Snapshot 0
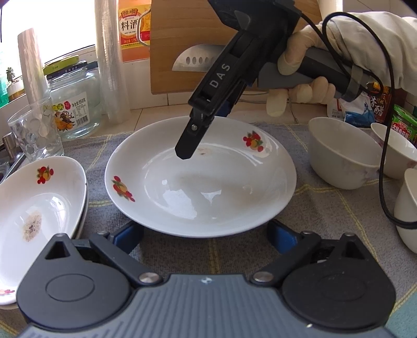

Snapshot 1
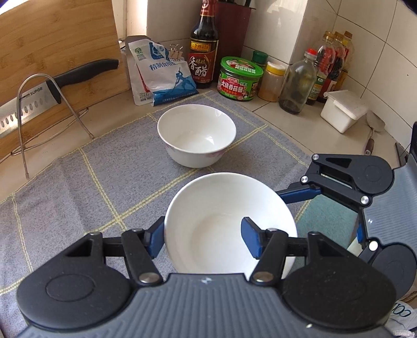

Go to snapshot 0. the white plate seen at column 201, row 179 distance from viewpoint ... 189 millimeters
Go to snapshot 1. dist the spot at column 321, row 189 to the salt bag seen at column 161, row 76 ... 355 millimeters
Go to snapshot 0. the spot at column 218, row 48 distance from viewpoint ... 262 millimeters
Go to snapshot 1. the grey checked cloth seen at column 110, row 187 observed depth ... 244 millimeters
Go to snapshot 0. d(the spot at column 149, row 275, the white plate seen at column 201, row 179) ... 131 millimeters
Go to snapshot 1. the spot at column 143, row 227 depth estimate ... 217 millimeters
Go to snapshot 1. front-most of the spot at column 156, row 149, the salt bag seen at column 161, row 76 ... the spot at column 156, row 149
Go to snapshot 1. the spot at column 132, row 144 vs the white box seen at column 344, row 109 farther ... the white box seen at column 344, row 109
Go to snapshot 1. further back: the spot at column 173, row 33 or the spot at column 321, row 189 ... the spot at column 173, row 33
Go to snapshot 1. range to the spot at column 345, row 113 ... 388 millimeters
